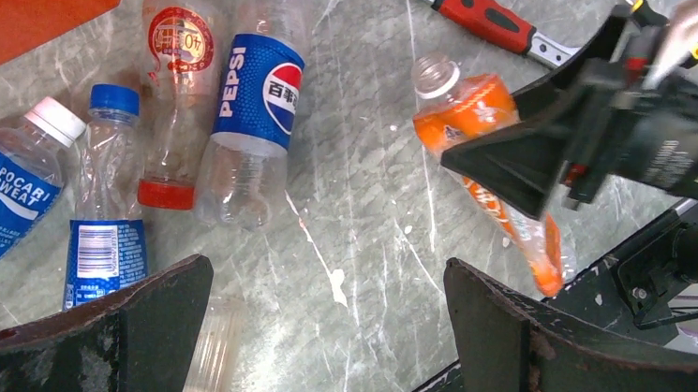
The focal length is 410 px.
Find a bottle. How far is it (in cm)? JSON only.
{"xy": [240, 188], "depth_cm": 28.5}
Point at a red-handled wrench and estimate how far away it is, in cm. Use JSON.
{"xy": [471, 8], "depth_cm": 38.5}
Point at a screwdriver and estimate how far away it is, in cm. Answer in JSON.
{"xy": [646, 15], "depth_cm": 44.1}
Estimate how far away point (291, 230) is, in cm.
34.7
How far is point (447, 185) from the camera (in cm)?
38.7
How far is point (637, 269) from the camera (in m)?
0.434
